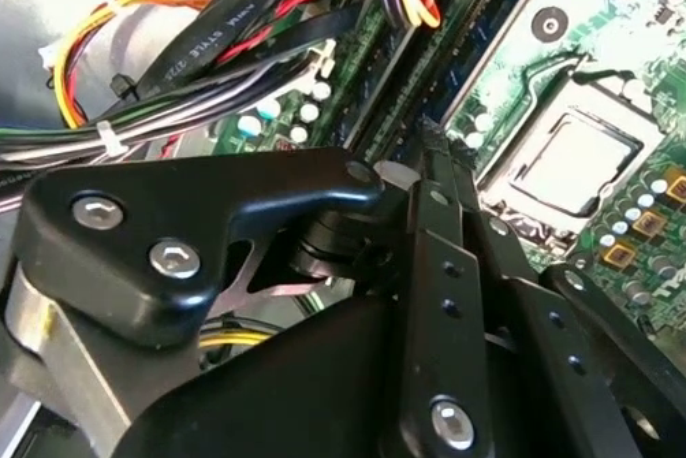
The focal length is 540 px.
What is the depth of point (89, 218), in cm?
7.2
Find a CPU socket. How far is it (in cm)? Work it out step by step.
Position in the image: (574, 153)
Opposite edges: (519, 212), (621, 96)
Size in pixels = sqrt((621 - 519)**2 + (212 - 96)**2) = 154 px
Actual size ~ 5.5 cm
Depth = focal length * actual size / size in pixels = 540 * 5.5 / 154 = 19.3 cm
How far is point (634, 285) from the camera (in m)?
0.238
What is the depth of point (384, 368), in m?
0.076
